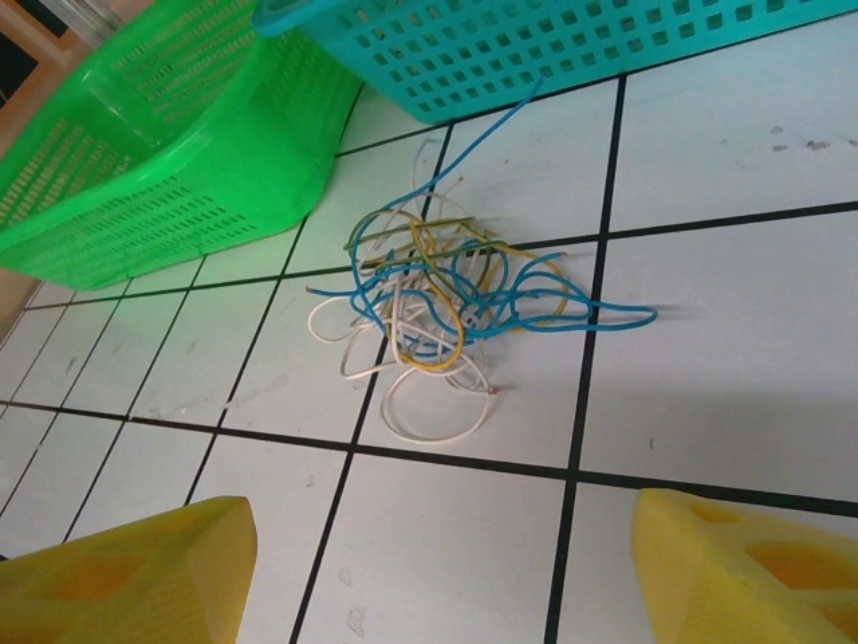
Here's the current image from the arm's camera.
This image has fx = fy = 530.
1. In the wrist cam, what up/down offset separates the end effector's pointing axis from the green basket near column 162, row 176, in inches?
Up: 0.9 inches.
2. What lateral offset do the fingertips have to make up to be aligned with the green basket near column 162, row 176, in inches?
Left: 5.4 inches.
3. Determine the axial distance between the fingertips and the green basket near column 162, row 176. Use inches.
7.9 inches.
